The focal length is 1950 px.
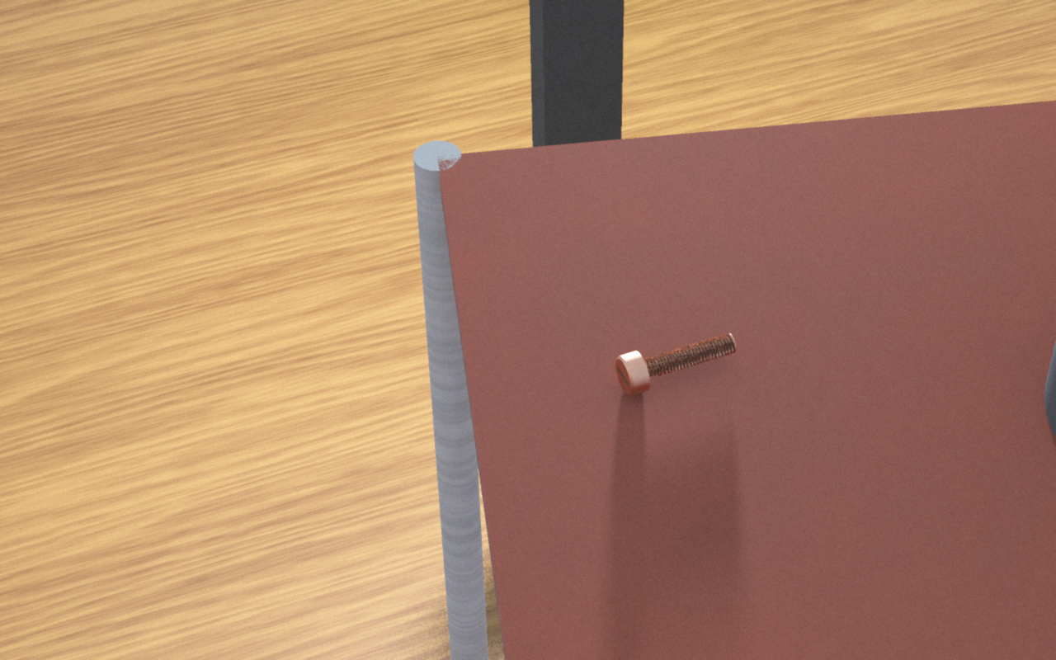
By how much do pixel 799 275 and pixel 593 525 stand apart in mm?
94

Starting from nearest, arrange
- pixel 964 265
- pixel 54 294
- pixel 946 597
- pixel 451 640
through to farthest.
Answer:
pixel 946 597
pixel 964 265
pixel 451 640
pixel 54 294

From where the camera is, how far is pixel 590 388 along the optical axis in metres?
0.448

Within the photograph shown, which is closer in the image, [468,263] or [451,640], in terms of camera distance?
[468,263]

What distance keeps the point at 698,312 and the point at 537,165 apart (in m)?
0.068

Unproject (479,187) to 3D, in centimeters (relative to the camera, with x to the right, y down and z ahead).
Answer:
(-1.2, -3.7, 50.1)

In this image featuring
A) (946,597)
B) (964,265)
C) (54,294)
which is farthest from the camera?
(54,294)

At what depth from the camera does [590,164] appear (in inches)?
19.96

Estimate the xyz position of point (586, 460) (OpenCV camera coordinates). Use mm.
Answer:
(13, 29, 432)

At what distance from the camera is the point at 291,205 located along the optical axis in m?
2.658

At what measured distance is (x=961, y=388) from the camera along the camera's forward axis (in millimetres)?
446

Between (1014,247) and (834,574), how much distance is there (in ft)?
0.382

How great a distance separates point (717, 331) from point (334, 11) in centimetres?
260.0

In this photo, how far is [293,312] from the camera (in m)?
2.504

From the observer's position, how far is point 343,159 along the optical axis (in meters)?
2.729

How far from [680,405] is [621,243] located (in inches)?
2.25

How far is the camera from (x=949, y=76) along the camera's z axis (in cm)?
284.4

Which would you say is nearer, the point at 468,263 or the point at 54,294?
the point at 468,263

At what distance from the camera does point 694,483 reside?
16.78 inches

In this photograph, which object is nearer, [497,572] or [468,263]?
[497,572]

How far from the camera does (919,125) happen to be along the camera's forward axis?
51.6cm

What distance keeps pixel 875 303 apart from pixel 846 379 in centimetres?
2.7

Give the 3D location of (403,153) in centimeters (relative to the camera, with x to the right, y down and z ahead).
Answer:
(-17.4, -24.7, 273.6)
